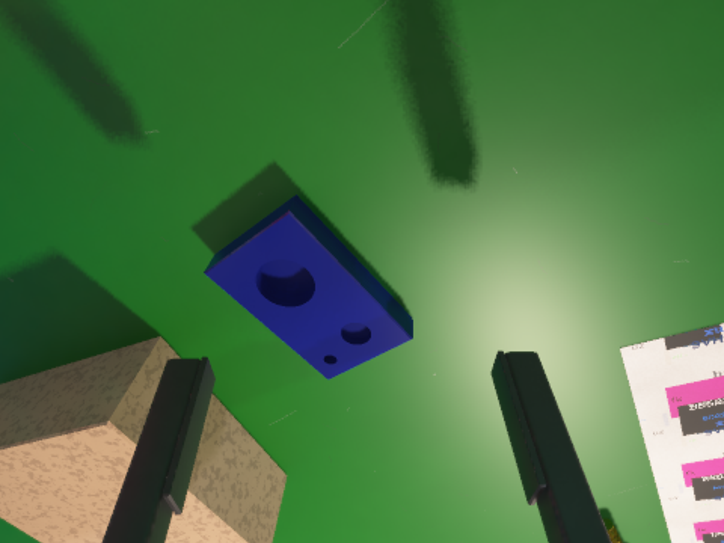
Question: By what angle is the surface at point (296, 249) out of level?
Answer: about 0 deg

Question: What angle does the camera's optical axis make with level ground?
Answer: about 53 deg

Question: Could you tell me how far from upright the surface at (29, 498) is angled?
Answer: about 90 deg

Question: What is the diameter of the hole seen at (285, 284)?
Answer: about 2 cm

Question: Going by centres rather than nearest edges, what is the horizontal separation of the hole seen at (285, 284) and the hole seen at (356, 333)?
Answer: about 3 cm

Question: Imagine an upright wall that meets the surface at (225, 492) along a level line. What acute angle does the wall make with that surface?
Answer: about 0 deg

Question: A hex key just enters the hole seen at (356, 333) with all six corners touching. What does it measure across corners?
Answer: about 1 cm

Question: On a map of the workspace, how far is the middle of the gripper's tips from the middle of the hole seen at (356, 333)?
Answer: about 2 cm

